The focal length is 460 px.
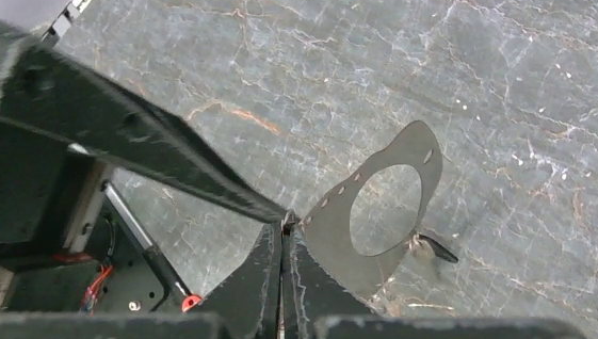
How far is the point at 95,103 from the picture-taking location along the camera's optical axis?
129mm

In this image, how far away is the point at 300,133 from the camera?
1.381 feet

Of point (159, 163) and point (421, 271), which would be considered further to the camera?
point (421, 271)

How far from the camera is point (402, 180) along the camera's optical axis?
385mm

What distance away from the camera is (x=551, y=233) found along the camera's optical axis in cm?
34.3

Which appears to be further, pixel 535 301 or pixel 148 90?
pixel 148 90

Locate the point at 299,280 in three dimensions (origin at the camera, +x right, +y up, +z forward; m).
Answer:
(0.000, -0.023, 0.094)

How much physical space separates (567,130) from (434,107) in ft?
0.326

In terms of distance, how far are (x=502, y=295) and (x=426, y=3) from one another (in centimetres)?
24.7

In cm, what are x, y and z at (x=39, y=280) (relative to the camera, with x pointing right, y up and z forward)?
(-9.4, -4.0, 16.3)

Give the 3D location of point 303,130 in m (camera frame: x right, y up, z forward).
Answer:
(0.004, 0.035, 0.420)

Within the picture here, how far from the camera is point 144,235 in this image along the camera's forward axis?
45.7 cm

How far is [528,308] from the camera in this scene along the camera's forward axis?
1.117 ft

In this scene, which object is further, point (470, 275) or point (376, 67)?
point (376, 67)

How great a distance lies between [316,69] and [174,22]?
0.563 ft

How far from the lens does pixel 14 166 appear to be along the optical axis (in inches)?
5.29

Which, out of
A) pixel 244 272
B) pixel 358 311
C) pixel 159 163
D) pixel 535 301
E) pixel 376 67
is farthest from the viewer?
pixel 376 67

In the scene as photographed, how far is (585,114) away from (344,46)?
20.0 centimetres

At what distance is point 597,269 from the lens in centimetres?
33.1

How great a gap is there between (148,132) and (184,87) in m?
0.342

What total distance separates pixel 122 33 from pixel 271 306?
49.9 centimetres

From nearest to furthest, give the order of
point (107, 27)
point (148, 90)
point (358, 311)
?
1. point (358, 311)
2. point (148, 90)
3. point (107, 27)

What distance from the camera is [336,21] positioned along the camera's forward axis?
1.398 ft
